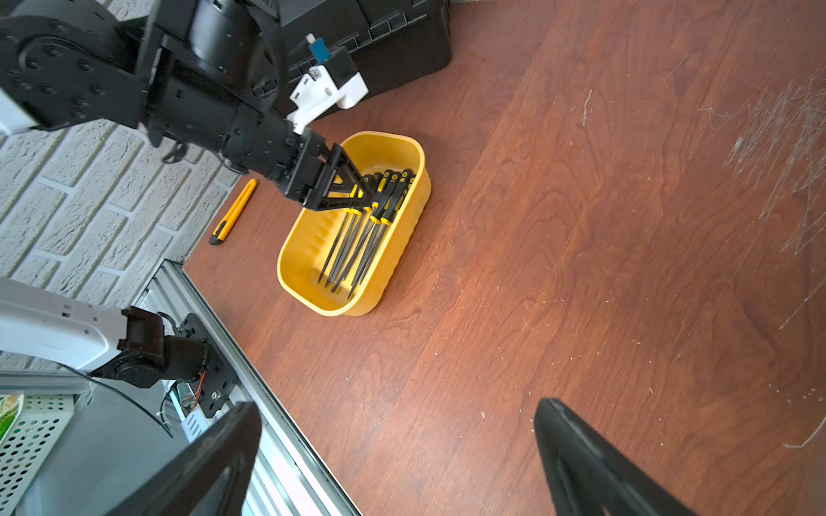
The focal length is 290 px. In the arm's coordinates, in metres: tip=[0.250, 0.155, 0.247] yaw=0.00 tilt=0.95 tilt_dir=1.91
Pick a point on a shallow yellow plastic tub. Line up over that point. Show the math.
Shallow yellow plastic tub: at (377, 151)
Going straight down, the gripper lands at: (498, 399)
Offset right in the image ≈ -0.139 m
Offset up in the image ≈ 0.324 m
Image right, in the arm's axes = (cos(yaw), sin(yaw)) = (cos(0.00), sin(0.00)) = (1.000, 0.000)
Image up, in the arm's axes = (-sin(yaw), cos(yaw)) = (0.000, 1.000)
Move = offset right × image right + offset up × image up = -0.139 × (1.000, 0.000) + 0.324 × (0.000, 1.000) = (-0.139, 0.324) m
Goal = tip + move = (0.250, 0.155) + (-0.139, 0.324) = (0.111, 0.479) m
Distance to move = √((-0.139)² + 0.324²) = 0.353 m
Lined up before the move (within 0.02 m)? 0.353 ≥ 0.02, so no
